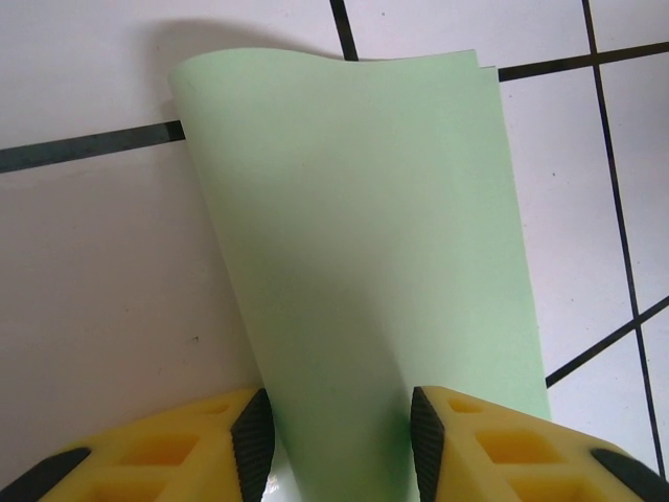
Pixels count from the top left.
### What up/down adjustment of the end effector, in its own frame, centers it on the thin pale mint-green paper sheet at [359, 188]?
Looks like 4.2 cm up.

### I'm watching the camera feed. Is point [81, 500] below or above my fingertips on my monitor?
In the frame, point [81, 500] is below the fingertips.

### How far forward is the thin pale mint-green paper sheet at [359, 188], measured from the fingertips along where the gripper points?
That'd be 2.7 cm.

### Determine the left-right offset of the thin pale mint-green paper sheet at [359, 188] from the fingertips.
Should be 0.5 cm right.

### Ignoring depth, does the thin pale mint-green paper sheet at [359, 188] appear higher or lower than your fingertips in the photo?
In the photo, the thin pale mint-green paper sheet at [359, 188] appears higher than the fingertips.

